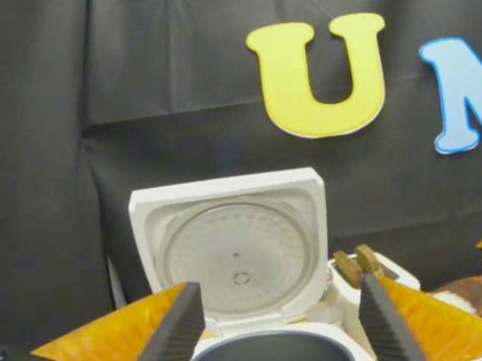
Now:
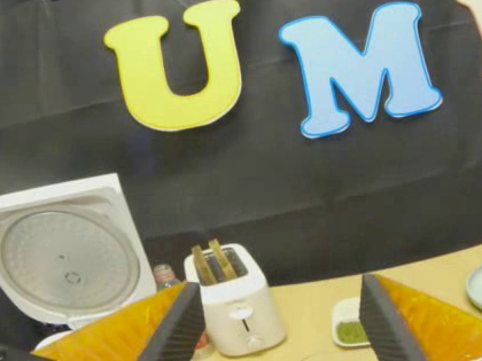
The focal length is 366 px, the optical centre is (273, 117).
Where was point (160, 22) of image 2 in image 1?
[305, 29]
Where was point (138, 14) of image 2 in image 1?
[281, 19]
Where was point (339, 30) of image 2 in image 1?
[473, 52]
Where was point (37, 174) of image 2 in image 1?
[154, 171]
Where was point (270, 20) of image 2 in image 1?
[408, 37]
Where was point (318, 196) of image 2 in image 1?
[444, 209]
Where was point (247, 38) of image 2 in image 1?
[389, 53]
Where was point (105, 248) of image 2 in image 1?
[286, 247]
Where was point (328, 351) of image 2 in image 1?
hidden
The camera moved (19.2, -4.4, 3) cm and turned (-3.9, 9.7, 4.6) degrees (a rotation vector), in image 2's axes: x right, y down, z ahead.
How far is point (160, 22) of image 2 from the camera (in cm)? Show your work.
Same point in image 1: (305, 29)
Lens distortion: too large to triangulate
Depth by eye ≈ 86.7 cm
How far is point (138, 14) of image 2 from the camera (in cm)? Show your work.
Same point in image 1: (281, 19)
Lens distortion: too large to triangulate
Depth by eye ≈ 87.4 cm
